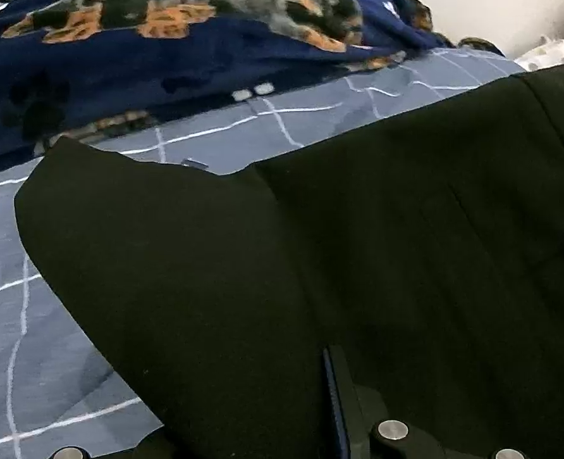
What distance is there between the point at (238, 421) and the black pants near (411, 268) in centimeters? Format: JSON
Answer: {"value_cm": 9.1}
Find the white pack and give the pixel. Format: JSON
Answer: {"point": null}
